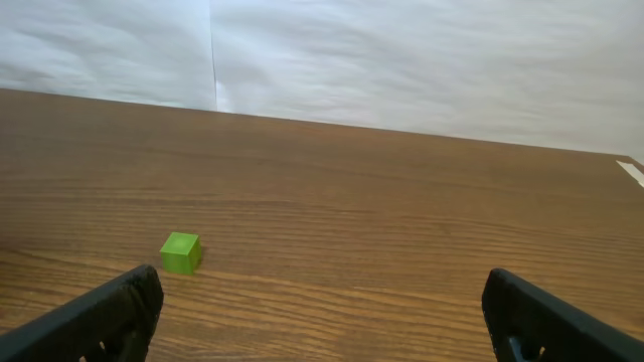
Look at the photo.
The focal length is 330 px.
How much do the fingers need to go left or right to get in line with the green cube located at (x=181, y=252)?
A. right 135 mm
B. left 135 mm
B
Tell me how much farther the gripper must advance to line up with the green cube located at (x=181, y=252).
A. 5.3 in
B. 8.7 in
A
